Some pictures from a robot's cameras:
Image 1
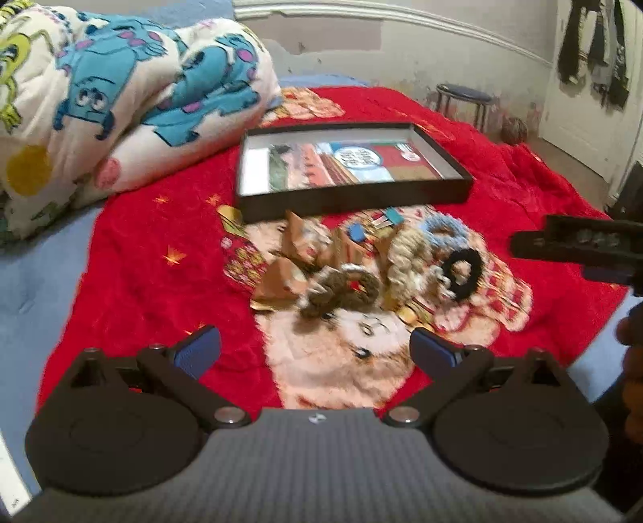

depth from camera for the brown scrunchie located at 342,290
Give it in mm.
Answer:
About 250 mm.
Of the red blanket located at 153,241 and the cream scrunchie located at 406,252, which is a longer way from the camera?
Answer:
The red blanket.
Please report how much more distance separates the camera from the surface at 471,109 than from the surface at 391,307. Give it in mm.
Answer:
About 1414 mm.
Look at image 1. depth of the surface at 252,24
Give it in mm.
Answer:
About 941 mm.
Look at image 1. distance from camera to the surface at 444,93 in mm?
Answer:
About 1167 mm.
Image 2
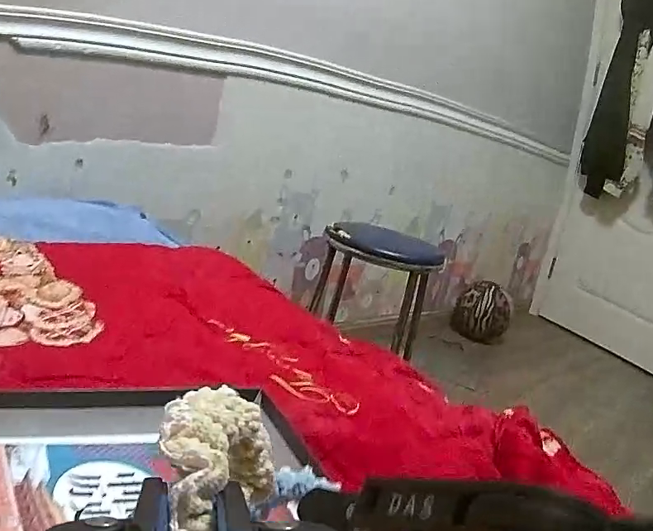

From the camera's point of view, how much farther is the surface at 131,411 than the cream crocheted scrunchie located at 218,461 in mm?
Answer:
About 283 mm.
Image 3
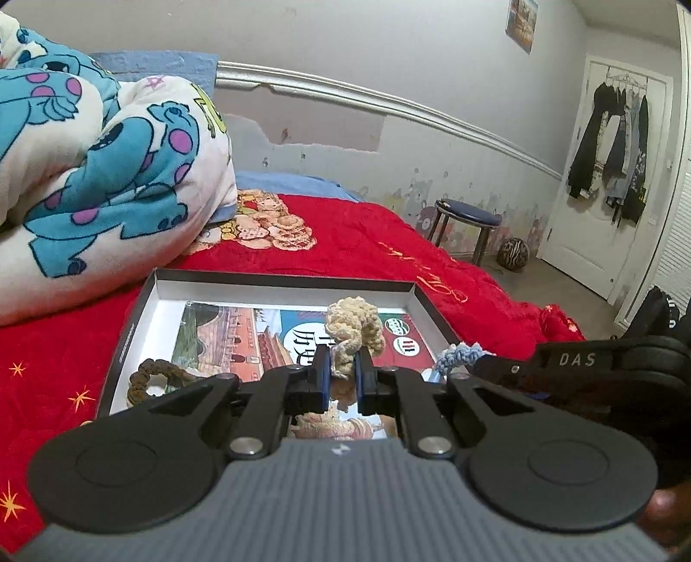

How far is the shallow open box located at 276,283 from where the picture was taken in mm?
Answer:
About 353 mm.
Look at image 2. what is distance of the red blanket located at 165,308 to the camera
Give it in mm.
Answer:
About 662 mm.
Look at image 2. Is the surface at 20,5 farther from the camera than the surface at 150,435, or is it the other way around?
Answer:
The surface at 20,5.
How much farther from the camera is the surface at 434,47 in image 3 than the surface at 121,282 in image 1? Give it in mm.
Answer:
899 mm.
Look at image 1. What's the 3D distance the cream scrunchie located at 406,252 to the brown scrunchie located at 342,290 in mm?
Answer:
About 65 mm.
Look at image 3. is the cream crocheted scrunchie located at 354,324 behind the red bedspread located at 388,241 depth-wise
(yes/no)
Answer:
No.
